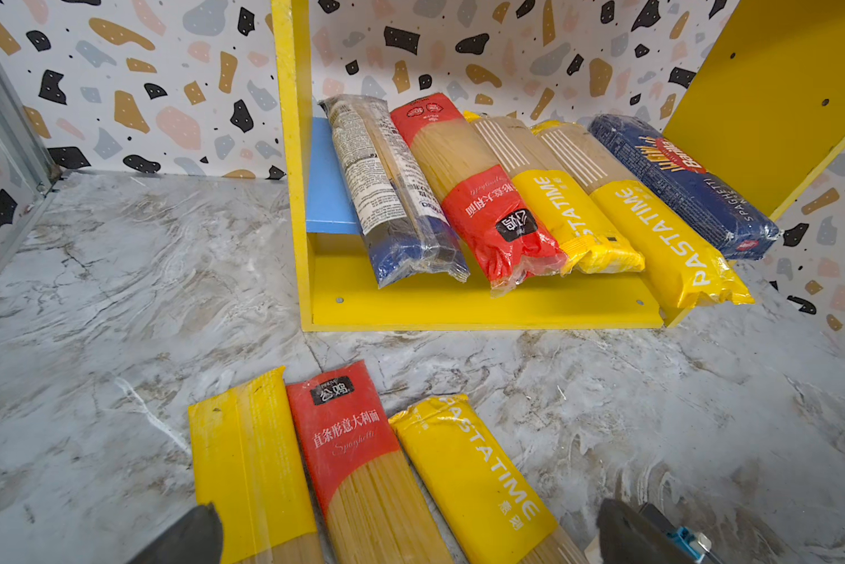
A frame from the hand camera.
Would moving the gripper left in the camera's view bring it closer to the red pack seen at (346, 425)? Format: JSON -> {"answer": "yes"}
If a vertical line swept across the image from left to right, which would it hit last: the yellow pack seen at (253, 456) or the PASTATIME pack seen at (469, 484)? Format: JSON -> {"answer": "the PASTATIME pack"}
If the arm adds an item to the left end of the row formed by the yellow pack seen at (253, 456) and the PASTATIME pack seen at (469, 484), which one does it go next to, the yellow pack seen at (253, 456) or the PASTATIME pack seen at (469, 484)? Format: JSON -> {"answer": "the yellow pack"}
